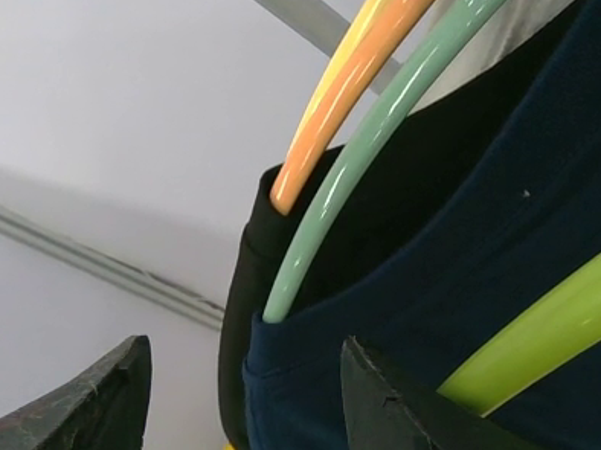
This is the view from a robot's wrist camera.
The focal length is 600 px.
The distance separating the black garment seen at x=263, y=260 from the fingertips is 5.4 cm.
